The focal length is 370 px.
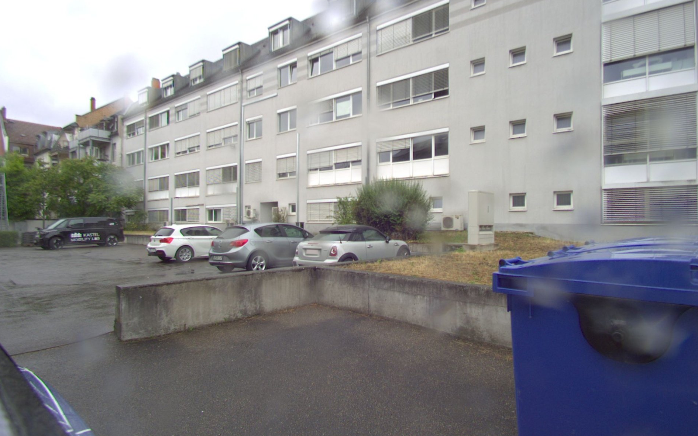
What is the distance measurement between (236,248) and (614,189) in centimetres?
1352

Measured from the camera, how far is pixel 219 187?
2942cm

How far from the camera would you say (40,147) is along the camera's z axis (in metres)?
52.9

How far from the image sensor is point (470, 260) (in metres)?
7.95

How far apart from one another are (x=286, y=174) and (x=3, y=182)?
2557cm

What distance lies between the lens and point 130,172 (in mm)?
39351

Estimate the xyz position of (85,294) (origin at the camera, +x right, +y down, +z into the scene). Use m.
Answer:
(-5.59, 1.58, 7.76)

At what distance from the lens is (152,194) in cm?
3634

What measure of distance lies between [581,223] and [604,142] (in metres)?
3.05

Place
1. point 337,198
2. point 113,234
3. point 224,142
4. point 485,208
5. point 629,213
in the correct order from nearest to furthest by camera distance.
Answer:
point 485,208 → point 629,213 → point 337,198 → point 113,234 → point 224,142

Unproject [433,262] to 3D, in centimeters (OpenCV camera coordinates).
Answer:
(174, 89, 756)

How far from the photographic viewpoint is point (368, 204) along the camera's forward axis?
47.3 feet

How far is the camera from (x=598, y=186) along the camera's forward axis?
14.0 metres

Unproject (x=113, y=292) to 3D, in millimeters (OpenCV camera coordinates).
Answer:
(-5127, 1573, 7966)

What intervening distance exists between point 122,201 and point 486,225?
32.5 m

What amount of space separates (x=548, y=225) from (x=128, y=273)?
15.4 m

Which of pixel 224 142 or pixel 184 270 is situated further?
pixel 224 142

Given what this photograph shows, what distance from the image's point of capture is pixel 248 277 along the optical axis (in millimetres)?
10201

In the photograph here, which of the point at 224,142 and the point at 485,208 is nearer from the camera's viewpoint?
the point at 485,208

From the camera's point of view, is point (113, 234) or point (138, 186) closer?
point (113, 234)

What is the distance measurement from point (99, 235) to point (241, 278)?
61.7 feet

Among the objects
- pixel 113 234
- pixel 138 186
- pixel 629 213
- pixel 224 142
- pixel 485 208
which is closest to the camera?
pixel 485 208

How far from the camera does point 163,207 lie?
114 feet
